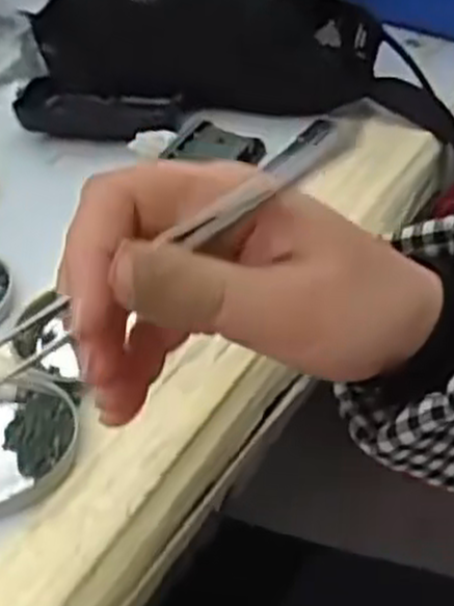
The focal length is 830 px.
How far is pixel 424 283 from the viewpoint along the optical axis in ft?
0.940

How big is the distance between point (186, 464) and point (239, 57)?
1.213ft

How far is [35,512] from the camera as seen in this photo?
1.222 ft

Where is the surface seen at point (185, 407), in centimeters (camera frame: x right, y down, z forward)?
(-1.9, 5.1, 40.0)

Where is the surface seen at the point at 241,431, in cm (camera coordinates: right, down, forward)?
(0.7, 6.4, 40.9)

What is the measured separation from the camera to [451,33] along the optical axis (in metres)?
0.709

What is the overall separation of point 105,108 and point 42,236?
102mm

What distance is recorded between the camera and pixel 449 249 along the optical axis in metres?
0.313

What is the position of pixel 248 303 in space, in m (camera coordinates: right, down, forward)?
(0.007, 0.000, 0.244)

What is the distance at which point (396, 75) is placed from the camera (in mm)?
608

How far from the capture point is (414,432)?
0.288 meters

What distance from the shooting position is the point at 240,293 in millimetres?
242

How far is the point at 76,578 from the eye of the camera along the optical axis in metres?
0.345

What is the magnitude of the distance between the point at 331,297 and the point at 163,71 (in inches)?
18.92

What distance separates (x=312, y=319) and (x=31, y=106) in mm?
424

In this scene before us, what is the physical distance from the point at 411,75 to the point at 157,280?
43.3cm

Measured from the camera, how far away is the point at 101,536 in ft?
1.176
